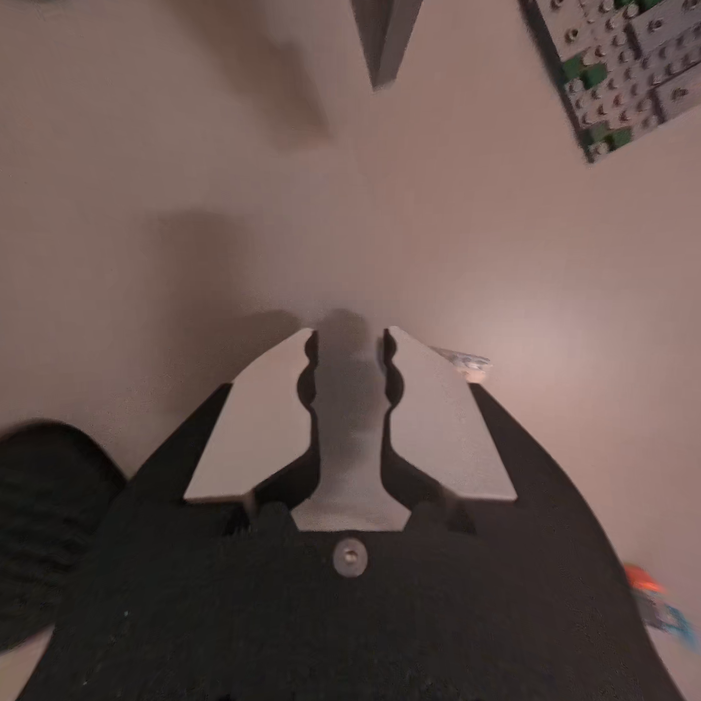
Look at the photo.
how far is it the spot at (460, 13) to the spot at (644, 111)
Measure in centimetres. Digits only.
10.2

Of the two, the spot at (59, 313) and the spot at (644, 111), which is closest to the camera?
spot at (644, 111)

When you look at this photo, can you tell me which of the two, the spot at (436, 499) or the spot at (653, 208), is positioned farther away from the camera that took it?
spot at (653, 208)

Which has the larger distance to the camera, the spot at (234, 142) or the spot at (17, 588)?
spot at (17, 588)

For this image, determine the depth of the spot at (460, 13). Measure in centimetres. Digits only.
14.6

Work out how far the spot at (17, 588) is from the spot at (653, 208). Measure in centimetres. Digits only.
43.8

